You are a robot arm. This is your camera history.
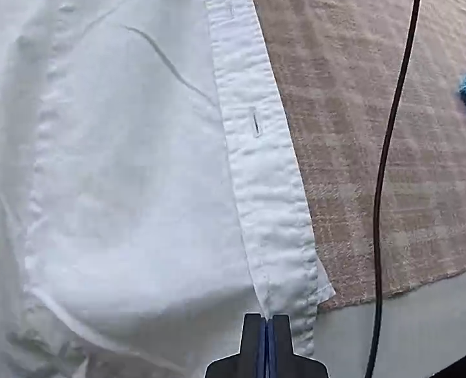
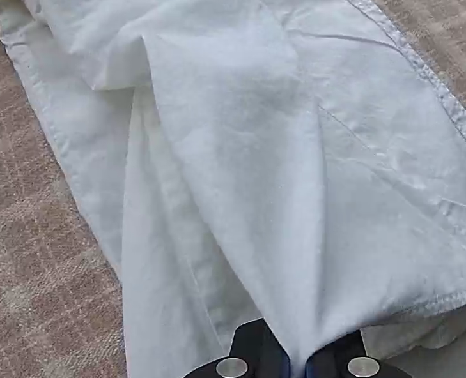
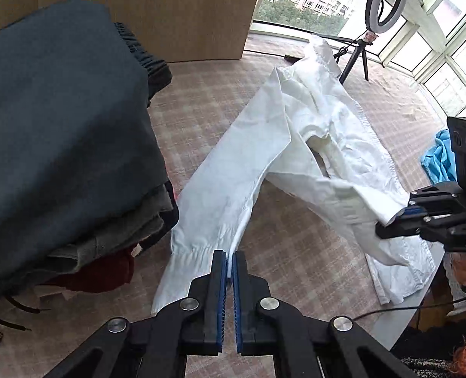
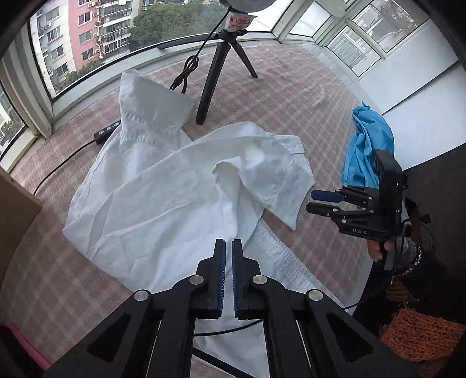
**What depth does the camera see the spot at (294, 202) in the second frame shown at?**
The camera is 12.9 centimeters from the spot at (294, 202) in the second frame shown.

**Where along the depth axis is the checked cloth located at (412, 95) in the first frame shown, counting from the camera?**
Depth: 34.3 centimeters.

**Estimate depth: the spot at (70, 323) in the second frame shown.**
16.5 centimeters from the camera.

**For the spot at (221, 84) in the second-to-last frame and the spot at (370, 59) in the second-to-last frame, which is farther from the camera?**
The spot at (370, 59) in the second-to-last frame is further away.

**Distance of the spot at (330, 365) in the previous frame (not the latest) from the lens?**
The spot at (330, 365) in the previous frame (not the latest) sits about 5.4 centimeters away.

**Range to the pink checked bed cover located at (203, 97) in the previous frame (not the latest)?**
Around 35.9 centimeters.

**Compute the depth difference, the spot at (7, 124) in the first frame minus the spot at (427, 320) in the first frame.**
That's about -6.2 centimeters.

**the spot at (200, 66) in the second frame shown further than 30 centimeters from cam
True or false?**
false

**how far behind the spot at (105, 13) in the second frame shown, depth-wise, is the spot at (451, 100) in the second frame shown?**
Looks like 4.1 centimeters.

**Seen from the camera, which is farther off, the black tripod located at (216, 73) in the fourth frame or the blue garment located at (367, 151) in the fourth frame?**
Farther: the blue garment

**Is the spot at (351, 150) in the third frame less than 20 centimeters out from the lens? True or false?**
false

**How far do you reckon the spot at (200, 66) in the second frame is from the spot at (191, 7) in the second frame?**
That's roughly 5.1 centimeters.

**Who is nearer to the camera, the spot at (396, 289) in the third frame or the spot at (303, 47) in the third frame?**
The spot at (396, 289) in the third frame is closer to the camera.

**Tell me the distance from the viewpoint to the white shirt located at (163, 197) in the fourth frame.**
22.3 centimeters, roughly.

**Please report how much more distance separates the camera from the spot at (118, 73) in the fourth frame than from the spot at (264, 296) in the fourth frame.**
Estimated 17.8 centimeters.

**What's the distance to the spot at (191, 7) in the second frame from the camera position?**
Depth: 19.4 centimeters.

